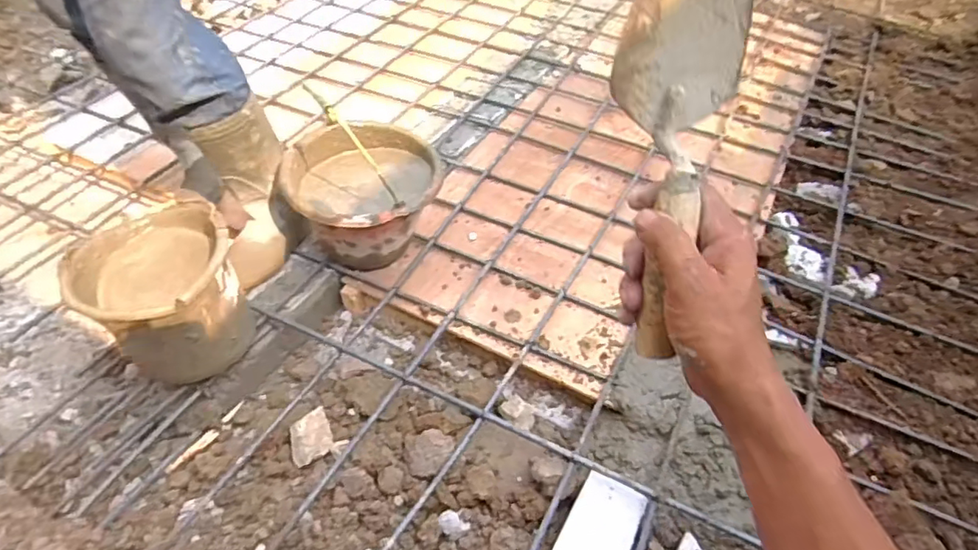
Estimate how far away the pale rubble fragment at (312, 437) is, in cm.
95.6
